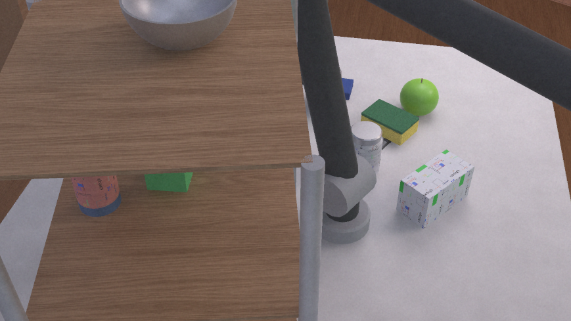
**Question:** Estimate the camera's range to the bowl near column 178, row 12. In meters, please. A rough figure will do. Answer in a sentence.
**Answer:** The camera's distance to the bowl near column 178, row 12 comes out to 0.75 m.

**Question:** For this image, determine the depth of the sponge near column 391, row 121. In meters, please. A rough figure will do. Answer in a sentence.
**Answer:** The sponge near column 391, row 121 is at a depth of 1.29 m.

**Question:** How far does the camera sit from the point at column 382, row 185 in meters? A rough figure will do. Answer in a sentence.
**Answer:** The distance between the lens and the point at column 382, row 185 is 1.20 m.

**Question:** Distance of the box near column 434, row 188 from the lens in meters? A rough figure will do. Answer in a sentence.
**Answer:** The depth of the box near column 434, row 188 is 1.09 m.

